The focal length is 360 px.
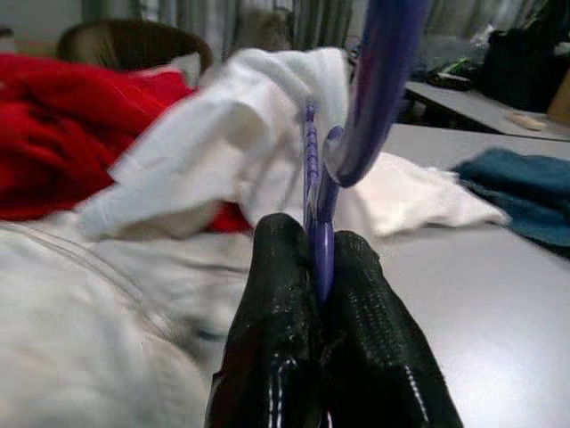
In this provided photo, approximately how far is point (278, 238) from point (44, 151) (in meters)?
0.201

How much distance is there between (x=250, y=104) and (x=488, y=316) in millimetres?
248

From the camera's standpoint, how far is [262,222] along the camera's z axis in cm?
8.9

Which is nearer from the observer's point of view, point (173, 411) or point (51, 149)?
point (173, 411)

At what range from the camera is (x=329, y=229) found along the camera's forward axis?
0.266 feet

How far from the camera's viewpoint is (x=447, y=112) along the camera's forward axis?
1.066 m

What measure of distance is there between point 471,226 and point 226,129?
324 millimetres

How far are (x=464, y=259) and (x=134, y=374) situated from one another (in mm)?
309

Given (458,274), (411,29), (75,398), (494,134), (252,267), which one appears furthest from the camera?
(494,134)

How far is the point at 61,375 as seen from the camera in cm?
17.3

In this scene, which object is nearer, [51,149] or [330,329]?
[330,329]

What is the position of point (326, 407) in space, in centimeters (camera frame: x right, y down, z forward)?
(0.7, 3.3, 6.1)

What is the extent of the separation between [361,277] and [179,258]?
0.178 m

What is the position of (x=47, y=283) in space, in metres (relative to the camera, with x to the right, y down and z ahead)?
(-0.123, 0.038, 0.190)

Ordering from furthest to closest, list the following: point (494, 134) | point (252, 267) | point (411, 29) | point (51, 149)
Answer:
point (494, 134) → point (51, 149) → point (252, 267) → point (411, 29)

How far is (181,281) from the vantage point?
22.3 centimetres

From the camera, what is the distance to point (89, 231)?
21.6 cm

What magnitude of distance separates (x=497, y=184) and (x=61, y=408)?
1.719ft

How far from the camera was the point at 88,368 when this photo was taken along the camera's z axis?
178mm

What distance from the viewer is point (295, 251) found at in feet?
0.248

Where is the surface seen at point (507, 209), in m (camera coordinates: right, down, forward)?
(0.277, -0.002, 0.443)

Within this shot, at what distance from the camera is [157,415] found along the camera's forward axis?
17.3cm

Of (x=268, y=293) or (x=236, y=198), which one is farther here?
(x=236, y=198)
